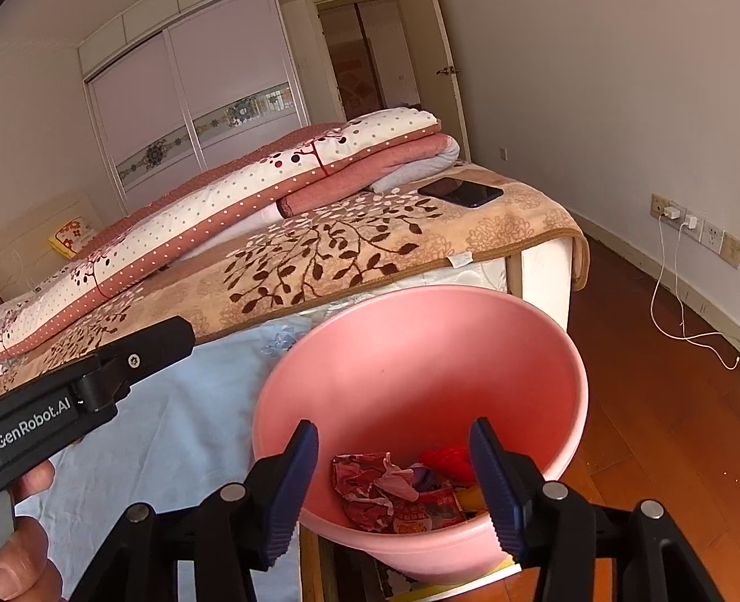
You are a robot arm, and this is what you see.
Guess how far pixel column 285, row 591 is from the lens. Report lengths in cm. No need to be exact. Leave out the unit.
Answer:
15
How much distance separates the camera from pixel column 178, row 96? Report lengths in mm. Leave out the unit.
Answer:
2054
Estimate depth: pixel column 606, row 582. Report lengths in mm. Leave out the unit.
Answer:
313
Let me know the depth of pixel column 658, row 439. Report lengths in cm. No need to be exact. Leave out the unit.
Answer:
52
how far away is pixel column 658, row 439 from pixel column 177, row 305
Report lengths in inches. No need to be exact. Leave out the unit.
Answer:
40
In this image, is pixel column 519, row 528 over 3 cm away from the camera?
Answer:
yes
